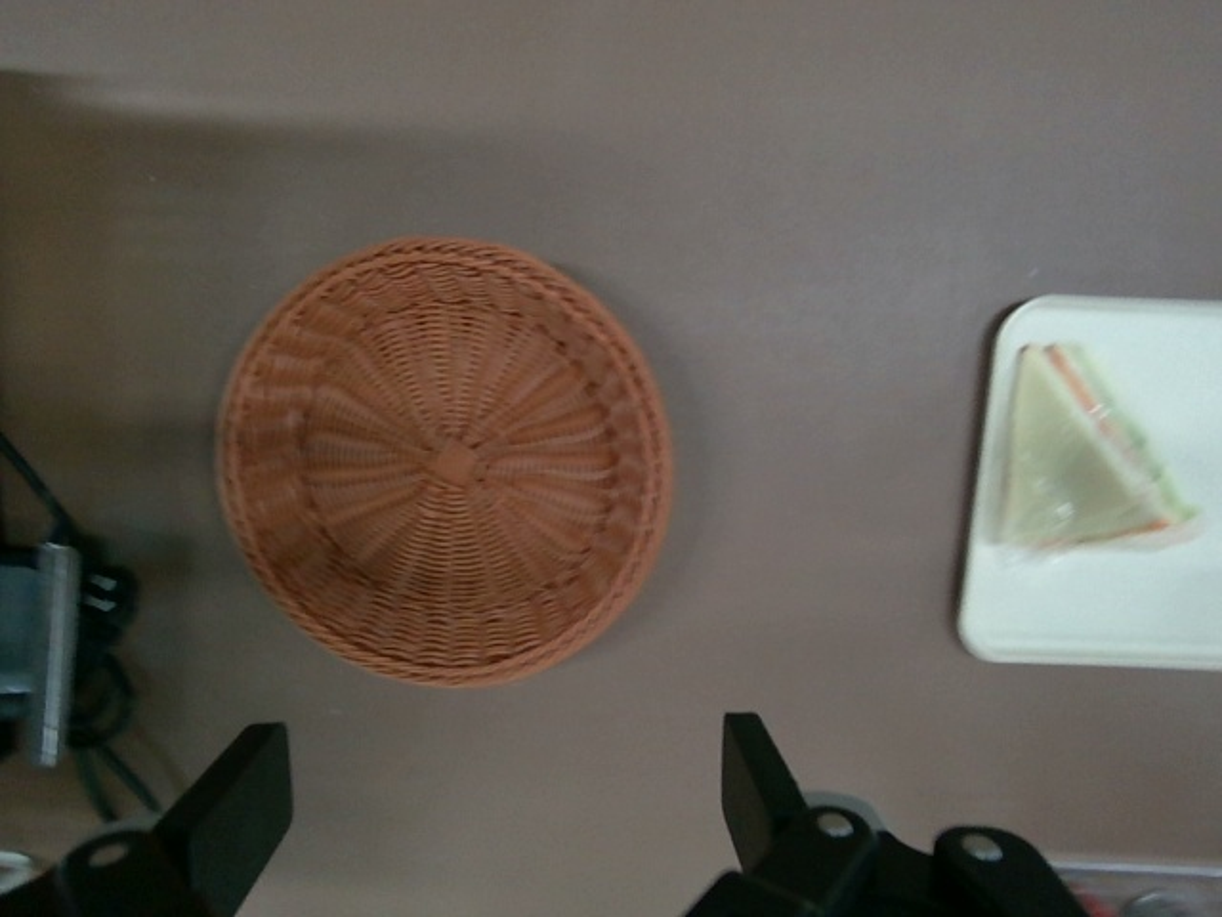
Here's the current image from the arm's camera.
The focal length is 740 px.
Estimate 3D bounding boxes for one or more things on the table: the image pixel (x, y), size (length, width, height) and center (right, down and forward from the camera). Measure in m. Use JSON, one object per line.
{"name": "round wicker basket", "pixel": [445, 461], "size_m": [0.286, 0.284, 0.057], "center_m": [-0.106, 0.006, 0.505]}

